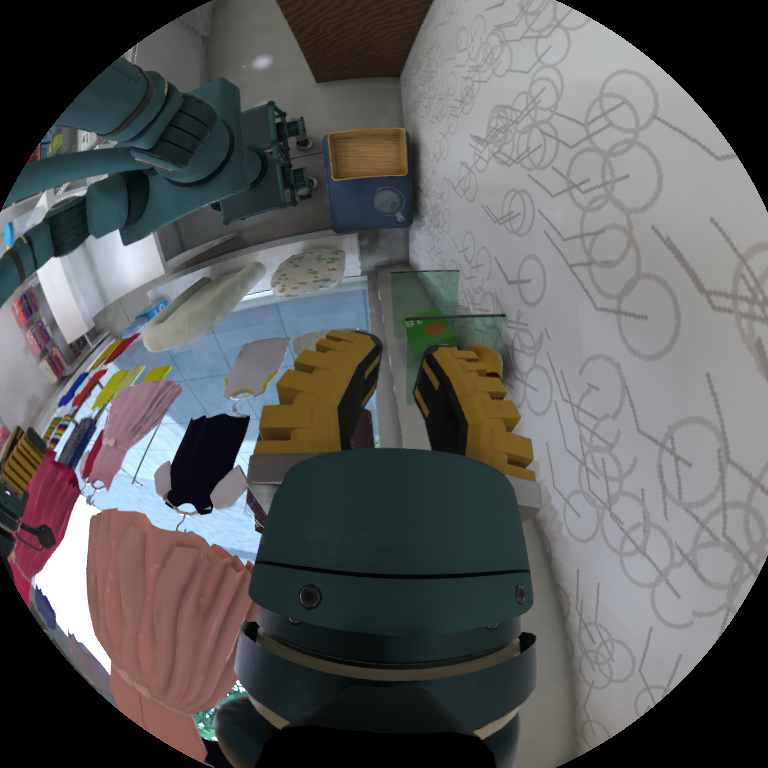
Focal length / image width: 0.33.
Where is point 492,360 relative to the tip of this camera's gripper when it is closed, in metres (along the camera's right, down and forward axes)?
(0.191, -0.040, 0.314)

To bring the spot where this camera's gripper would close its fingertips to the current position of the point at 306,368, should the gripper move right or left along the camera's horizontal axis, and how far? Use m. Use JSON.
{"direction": "left", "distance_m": 0.035}

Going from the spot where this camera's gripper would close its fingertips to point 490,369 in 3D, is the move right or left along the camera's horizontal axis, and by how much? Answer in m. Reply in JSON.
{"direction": "right", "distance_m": 0.183}

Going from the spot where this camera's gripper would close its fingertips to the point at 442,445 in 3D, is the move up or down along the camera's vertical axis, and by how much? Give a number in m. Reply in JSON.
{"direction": "down", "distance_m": 0.026}

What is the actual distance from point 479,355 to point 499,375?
0.07 meters

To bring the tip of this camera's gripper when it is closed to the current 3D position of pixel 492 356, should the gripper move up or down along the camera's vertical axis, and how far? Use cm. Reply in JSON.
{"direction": "up", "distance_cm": 4.8}

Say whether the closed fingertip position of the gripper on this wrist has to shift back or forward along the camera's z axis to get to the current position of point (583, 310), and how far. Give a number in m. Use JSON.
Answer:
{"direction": "forward", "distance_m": 0.116}

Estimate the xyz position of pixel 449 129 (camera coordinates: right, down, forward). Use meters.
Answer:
(0.181, -0.704, 0.430)

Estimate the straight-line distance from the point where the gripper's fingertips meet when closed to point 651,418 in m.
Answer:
0.26

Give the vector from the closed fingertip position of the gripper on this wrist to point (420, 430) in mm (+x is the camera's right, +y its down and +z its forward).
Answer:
(71, 102, 412)

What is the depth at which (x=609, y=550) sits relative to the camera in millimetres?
171

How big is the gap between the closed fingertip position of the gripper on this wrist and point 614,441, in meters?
0.27

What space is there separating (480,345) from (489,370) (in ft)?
0.21

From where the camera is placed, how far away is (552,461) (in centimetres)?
32.3

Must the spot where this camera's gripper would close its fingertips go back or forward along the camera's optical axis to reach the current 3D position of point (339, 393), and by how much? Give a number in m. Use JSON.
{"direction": "back", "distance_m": 0.036}

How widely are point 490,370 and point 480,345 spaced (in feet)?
0.21

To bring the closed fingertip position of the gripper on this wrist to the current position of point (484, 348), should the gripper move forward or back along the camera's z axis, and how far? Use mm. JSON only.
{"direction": "forward", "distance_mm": 325}

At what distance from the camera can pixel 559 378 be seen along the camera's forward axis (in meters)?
0.30

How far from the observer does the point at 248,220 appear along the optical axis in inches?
44.76

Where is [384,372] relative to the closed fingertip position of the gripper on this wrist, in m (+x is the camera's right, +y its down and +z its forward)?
(-0.005, -0.030, 0.607)
